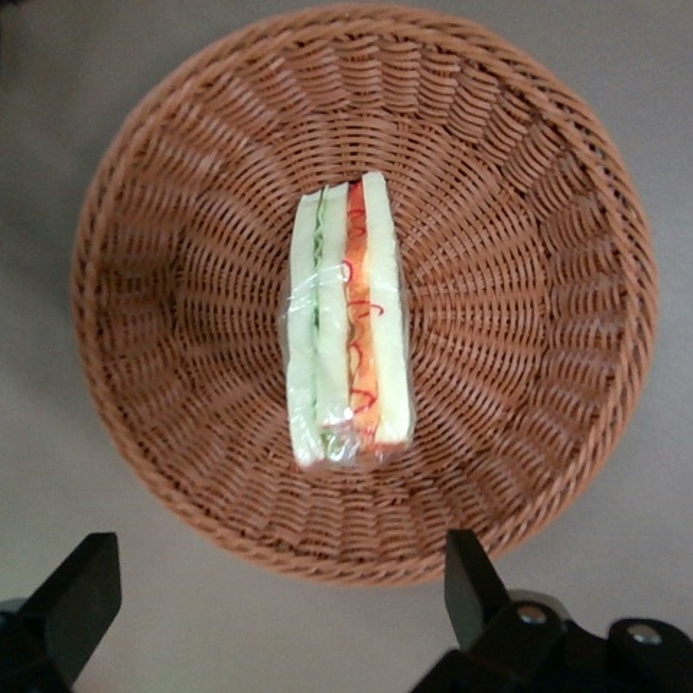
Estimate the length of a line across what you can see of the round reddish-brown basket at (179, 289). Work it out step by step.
Physical size ≈ 28.9 cm
Edges: (71, 295), (656, 295)
Size in the image = 656 - 71 = 585 px
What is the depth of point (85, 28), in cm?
31.2
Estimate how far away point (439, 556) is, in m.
0.30
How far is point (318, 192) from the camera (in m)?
0.29
